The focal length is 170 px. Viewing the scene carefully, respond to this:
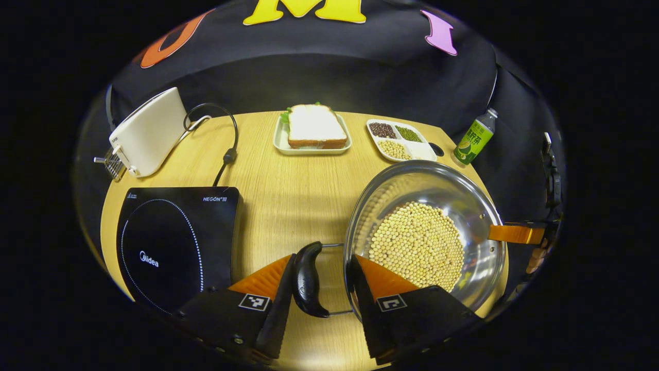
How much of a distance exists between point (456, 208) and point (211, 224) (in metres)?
0.34

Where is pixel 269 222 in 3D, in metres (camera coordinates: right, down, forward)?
(-0.073, 0.049, 0.190)

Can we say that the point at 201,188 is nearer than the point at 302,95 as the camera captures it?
Yes

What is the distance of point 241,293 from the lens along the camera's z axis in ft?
0.21

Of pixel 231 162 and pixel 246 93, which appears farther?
pixel 246 93

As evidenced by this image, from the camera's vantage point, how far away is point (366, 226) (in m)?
0.18

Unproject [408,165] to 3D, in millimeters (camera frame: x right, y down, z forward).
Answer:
(100, -33, 185)

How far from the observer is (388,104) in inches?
17.71

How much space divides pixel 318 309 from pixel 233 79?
1.820ft

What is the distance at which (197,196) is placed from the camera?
0.478 ft

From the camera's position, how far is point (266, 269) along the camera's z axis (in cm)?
10.9

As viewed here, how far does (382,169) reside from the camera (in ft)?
0.88

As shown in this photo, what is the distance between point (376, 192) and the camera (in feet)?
0.57

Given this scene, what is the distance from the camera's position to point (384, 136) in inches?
12.27

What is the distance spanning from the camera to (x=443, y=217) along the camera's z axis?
214mm

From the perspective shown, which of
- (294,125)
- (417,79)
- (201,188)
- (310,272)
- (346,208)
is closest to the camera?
(310,272)

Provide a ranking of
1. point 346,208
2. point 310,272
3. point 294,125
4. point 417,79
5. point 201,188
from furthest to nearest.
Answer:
point 417,79 > point 294,125 > point 346,208 > point 201,188 > point 310,272

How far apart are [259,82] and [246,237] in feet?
1.45

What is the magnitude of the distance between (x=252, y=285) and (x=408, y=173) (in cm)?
20.7

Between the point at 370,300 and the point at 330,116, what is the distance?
1.027ft

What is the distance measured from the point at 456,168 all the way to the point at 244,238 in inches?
17.58

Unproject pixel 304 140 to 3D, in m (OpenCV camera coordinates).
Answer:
(-0.037, -0.085, 0.247)

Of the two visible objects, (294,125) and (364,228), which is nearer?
(364,228)
